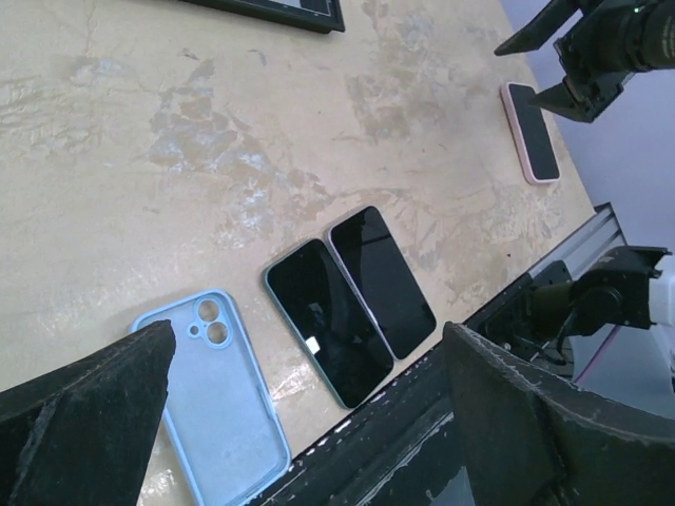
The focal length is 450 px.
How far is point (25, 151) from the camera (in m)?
0.309
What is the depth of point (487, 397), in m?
0.106
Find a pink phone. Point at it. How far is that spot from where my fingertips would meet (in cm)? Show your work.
Where the fingertips would meet: pixel (307, 331), depth ≈ 14.8 cm
Pink phone: pixel (537, 157), depth ≈ 64.2 cm
Forward = object depth − fingertip depth = 64.2 − 14.8 = 49.4 cm
Right of the fingertips ≈ 30.1 cm
Down from the fingertips ≈ -16.6 cm
Total distance = √(forward² + right² + down²) = √(49.4² + 30.1² + (-16.6)²) = 60.2 cm
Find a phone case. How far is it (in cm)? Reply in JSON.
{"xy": [220, 419], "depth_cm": 32.9}
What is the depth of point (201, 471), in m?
0.316
